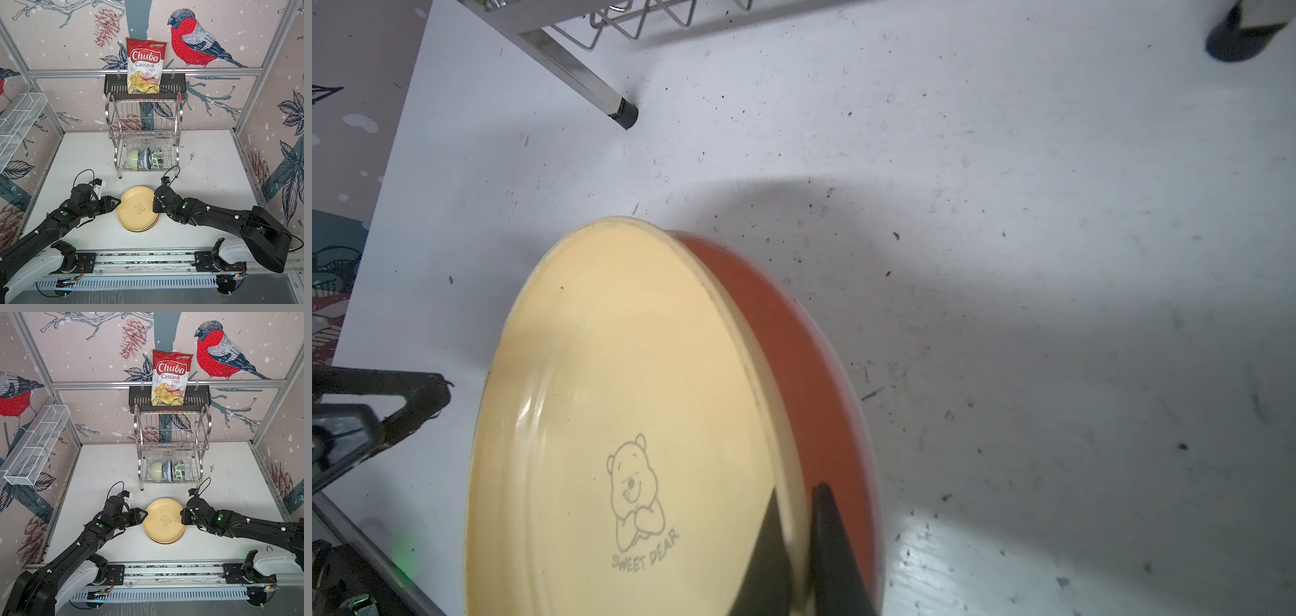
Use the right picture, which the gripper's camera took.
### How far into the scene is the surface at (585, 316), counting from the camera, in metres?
about 0.163m

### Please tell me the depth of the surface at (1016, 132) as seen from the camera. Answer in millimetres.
about 146mm

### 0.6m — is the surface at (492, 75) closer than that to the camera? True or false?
true

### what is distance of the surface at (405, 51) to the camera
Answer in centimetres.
about 46.0cm

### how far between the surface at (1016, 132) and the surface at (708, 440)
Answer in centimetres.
about 17.0cm

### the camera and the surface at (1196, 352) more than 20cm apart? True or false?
false

